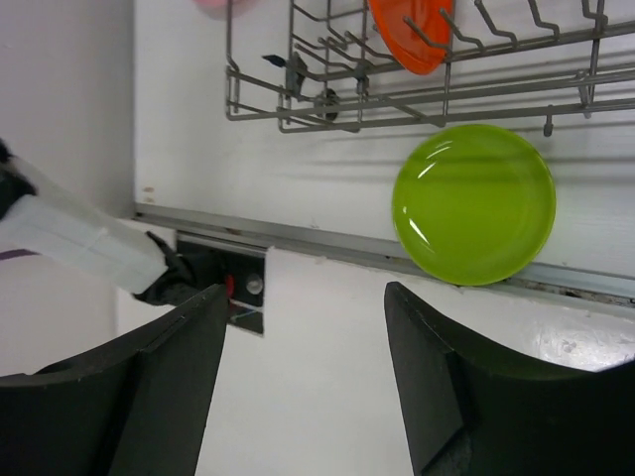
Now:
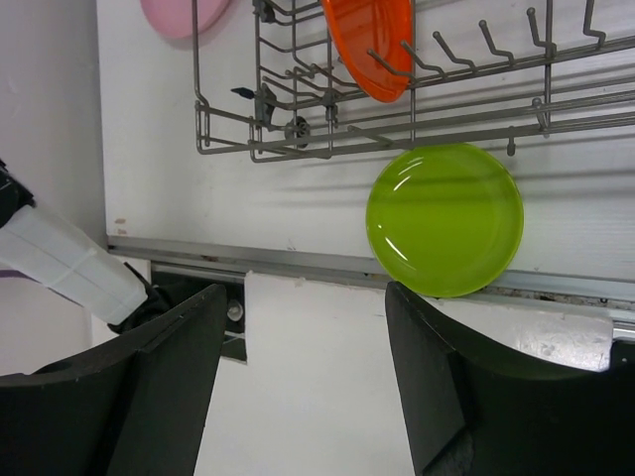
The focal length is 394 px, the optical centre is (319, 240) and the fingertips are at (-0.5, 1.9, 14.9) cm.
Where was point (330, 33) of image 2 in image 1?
[367, 1]
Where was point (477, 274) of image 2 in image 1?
[502, 263]
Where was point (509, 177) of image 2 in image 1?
[542, 163]
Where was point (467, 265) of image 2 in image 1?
[492, 253]
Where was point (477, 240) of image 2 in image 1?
[505, 228]
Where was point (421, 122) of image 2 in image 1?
[455, 97]
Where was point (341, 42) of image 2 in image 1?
[378, 9]
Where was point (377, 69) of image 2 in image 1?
[413, 41]
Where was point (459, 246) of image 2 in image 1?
[485, 233]
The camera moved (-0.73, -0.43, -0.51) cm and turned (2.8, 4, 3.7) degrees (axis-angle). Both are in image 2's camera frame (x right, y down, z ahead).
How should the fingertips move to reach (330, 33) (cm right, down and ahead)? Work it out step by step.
Same point in image 1: (367, 1)
Lens distortion: small
With the camera's turn undone = (367, 1) rotated by (-2.8, -4, -3.7) degrees = (324, 26)
Shift in y = 26 − 33 = -7 px, too small to triangulate
Depth by eye ≈ 26.9 cm
Right of the camera ≈ 0.8 cm
Down from the camera ≈ -14.3 cm
Offset = (right, down, depth) − fingertips = (0.8, -14.3, 26.9) − (-0.5, 1.9, 14.9) = (1.3, -16.2, 12.0) cm
Is that point where the fingertips would close? no
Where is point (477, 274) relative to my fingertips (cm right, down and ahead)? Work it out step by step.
Same point in image 1: (502, 263)
Lens distortion: small
With the camera's turn undone = (502, 263) rotated by (-2.8, -4, -3.7) degrees = (472, 271)
Shift in x = 472 − 477 = -5 px, too small to triangulate
Depth by eye ≈ 36.8 cm
Right of the camera ≈ 14.9 cm
Down from the camera ≈ 3.1 cm
Offset = (right, down, depth) − fingertips = (14.9, 3.1, 36.8) − (-0.5, 1.9, 14.9) = (15.4, 1.2, 21.9) cm
Is that point where the fingertips would close? no
